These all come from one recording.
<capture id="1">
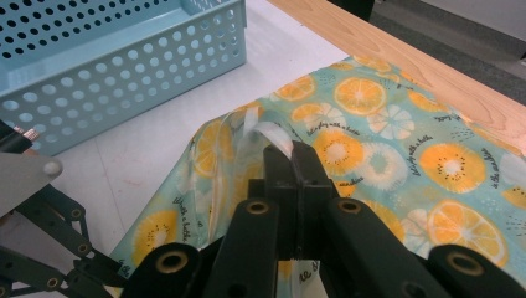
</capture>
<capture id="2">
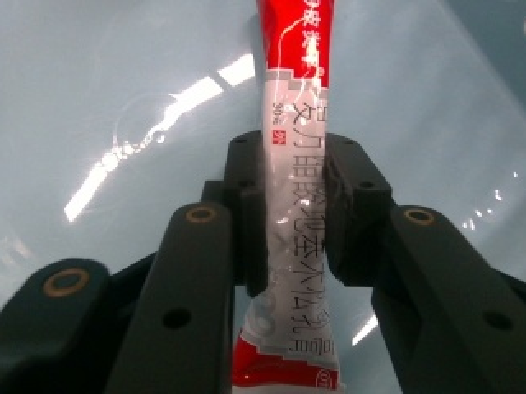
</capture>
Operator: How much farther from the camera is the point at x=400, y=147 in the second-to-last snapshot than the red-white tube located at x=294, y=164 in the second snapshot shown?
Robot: 153 mm
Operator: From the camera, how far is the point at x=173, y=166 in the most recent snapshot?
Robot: Roughly 107 mm
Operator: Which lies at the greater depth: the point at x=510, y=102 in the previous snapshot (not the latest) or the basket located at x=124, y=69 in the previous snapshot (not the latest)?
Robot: The point at x=510, y=102 in the previous snapshot (not the latest)
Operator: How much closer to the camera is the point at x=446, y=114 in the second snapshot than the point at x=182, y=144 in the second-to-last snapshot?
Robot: 158 mm
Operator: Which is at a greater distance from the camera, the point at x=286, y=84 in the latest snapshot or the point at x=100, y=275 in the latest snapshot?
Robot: The point at x=286, y=84 in the latest snapshot
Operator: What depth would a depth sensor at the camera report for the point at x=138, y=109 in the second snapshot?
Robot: Roughly 105 mm
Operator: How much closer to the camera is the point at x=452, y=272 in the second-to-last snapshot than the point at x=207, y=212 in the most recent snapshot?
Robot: 27 mm
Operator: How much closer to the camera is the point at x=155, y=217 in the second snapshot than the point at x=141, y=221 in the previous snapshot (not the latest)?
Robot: 104 mm
